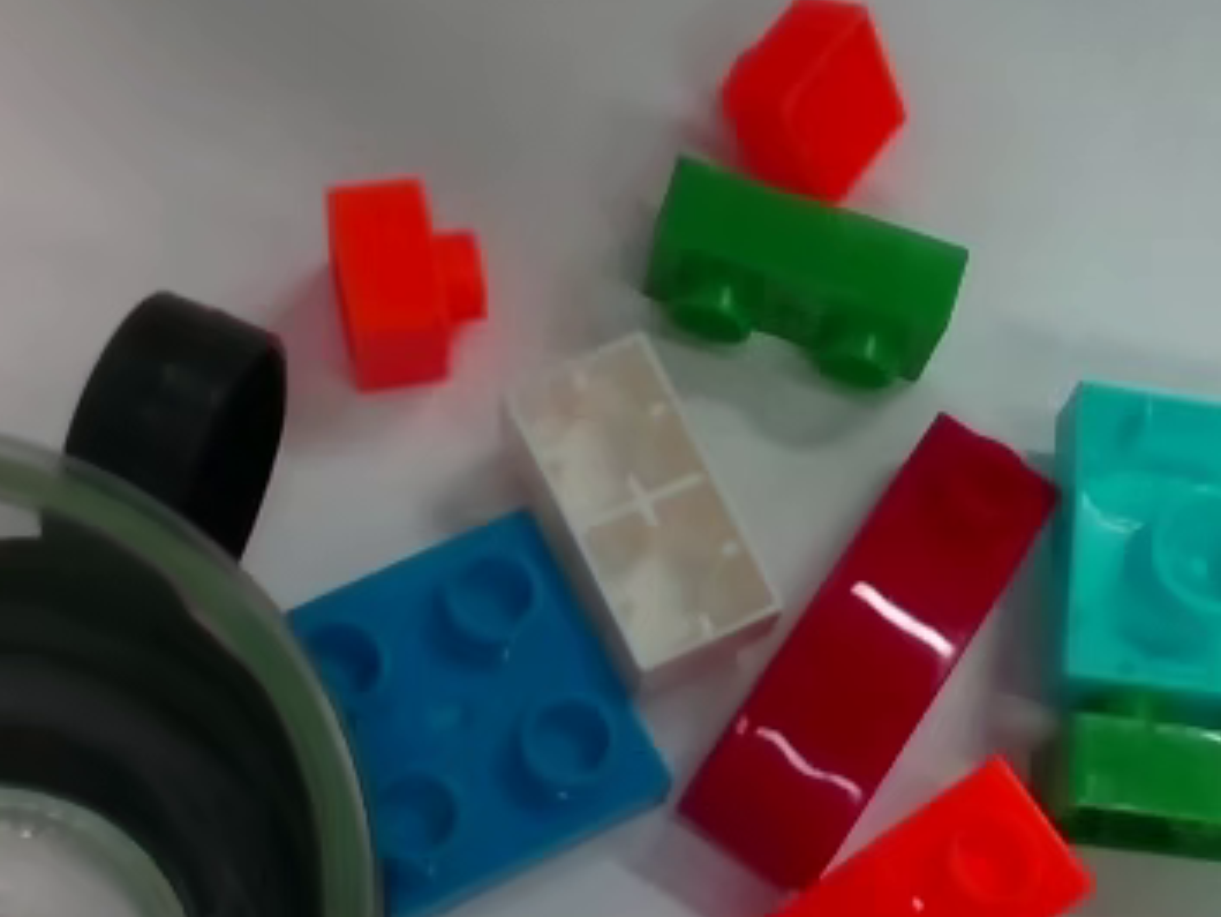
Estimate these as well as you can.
What would the dark red block near x=863, y=666 measure tip to tip? Report lengths in cm.
Approx. 4.9 cm
How wide must the gripper open to fit around the dark red block near x=863, y=666? Report lengths in cm.
Approx. 1.5 cm
How much does the green block near x=824, y=278 measure along its longest side? Report lengths in cm.
Approx. 3.0 cm
how wide the green block near x=824, y=278 is? Report lengths in cm.
Approx. 1.5 cm
I'm wondering how far the green block near x=824, y=278 is from the dark red block near x=863, y=666. Report lengths in cm.
Approx. 4.0 cm
